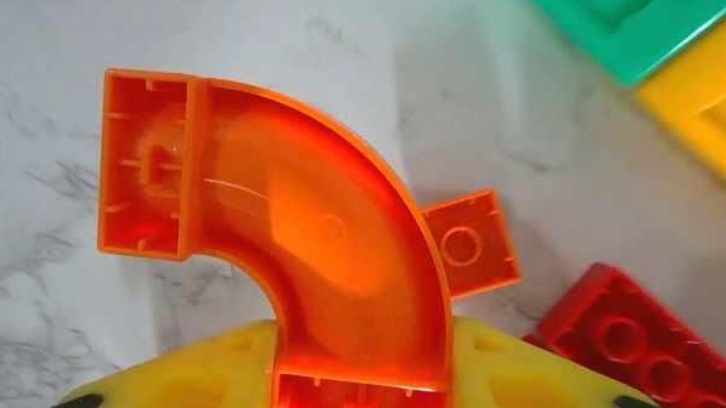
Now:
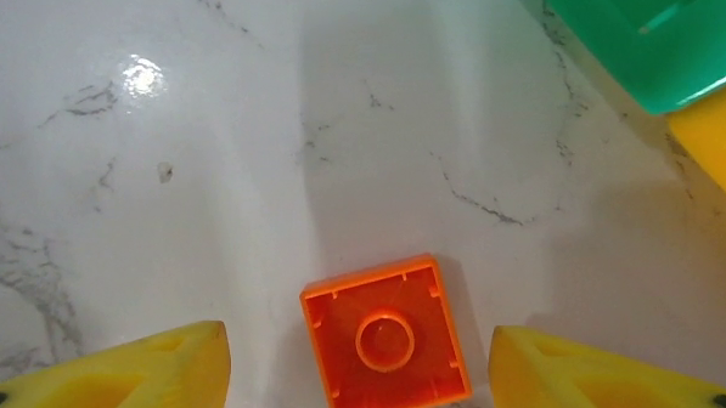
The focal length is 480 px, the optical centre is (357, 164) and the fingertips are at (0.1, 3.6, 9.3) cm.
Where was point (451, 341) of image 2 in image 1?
[505, 244]
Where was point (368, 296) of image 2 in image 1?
[447, 215]
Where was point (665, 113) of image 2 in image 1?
[635, 83]
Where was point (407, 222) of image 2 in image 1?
[472, 171]
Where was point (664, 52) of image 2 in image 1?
[627, 44]
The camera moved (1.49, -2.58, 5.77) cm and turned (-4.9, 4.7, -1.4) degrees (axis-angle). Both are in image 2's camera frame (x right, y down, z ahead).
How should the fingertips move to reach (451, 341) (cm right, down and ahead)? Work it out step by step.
In image 1: (505, 244)
Lens distortion: small
Corrected for the turn = (505, 244) rotated by (4.9, -4.7, 1.4) degrees = (460, 204)
Parallax in y = 204 - 341 = -137 px
Pixels from centre = 204 - 164 = 40 px
Depth = (focal length * move down - pixels from centre * move ahead) / parallax = (480 * (-2.58) - 40 * 5.77) / (-137) = (-1238.4 - 230.8) / (-137) = -1469.2 / (-137) = 10.7 cm
Right of the camera = (x - centre x) * depth / focal length = (451 - 357) * 10.7 / 480 = 2.1 cm
Down from the camera = (y - centre y) * depth / focal length = (341 - 164) * 10.7 / 480 = 3.9 cm
Offset = (right, down, depth) - fingertips = (2.1, 3.9, 10.7) - (0.1, 3.6, 9.3) = (2.0, 0.3, 1.4) cm
Would closing now pinch that exact spot? maybe
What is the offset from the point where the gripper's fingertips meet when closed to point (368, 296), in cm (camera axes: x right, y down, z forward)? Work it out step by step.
In image 1: (447, 215)
Lens distortion: small
Corrected for the turn = (447, 215) rotated by (4.9, -4.7, 1.4) degrees = (406, 175)
Parallax in y = 175 - 296 = -121 px
Pixels from centre = 175 - 164 = 11 px
Depth = (focal length * move down - pixels from centre * move ahead) / parallax = (480 * (-2.58) - 11 * 5.77) / (-121) = (-1238.4 - 63.47) / (-121) = -1301.87 / (-121) = 10.8 cm
Right of the camera = (x - centre x) * depth / focal length = (368 - 357) * 10.8 / 480 = 0.2 cm
Down from the camera = (y - centre y) * depth / focal length = (296 - 164) * 10.8 / 480 = 3.0 cm
Offset = (right, down, depth) - fingertips = (0.2, 3.0, 10.8) - (0.1, 3.6, 9.3) = (0.1, -0.6, 1.5) cm
Would closing now pinch that exact spot? no
